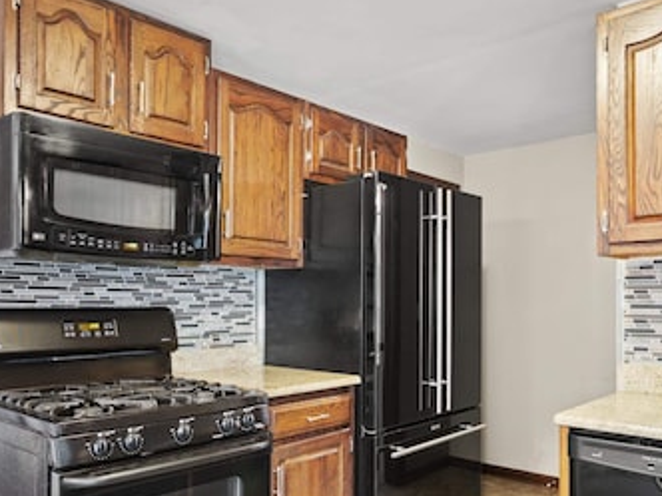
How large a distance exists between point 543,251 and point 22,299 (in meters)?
3.22

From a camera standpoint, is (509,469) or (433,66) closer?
(433,66)

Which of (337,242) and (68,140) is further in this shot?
(337,242)

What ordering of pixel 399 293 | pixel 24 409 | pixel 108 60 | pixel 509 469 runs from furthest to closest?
pixel 509 469 > pixel 399 293 > pixel 108 60 > pixel 24 409

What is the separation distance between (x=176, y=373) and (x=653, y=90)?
209cm

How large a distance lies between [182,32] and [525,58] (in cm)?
144

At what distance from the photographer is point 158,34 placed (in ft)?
7.88

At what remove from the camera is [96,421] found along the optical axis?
1.72 meters

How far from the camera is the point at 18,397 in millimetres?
2004

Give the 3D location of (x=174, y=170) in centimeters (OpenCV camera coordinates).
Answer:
(-57, -28, 234)

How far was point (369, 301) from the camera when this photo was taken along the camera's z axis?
8.97 ft

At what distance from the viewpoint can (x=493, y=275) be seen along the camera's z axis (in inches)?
177

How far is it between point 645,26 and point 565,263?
90.7 inches

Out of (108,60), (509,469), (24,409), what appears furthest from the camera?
(509,469)

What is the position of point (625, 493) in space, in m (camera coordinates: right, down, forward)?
(0.77, 0.65, 1.67)

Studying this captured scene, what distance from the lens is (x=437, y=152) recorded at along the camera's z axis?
443 centimetres

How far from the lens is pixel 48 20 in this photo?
6.84 feet

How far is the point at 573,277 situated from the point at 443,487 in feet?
5.91

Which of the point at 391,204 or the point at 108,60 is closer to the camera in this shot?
the point at 108,60

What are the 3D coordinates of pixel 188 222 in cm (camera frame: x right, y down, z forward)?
(-53, -9, 238)

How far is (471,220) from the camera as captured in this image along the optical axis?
3.24 metres

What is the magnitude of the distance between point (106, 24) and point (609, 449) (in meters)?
2.05

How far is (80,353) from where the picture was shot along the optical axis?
2.32 metres
